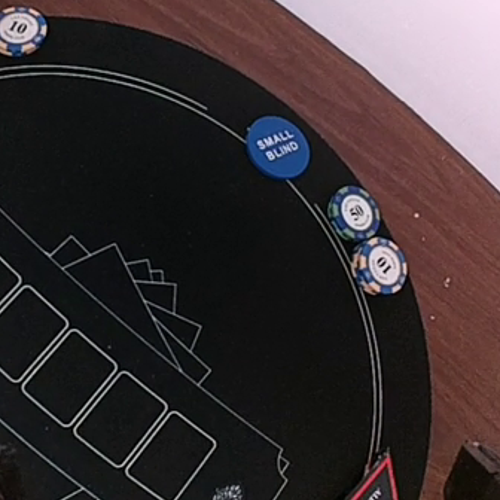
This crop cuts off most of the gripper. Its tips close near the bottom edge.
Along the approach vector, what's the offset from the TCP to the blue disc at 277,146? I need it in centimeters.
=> Around 27.8cm forward.
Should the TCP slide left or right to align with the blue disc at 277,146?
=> Right!
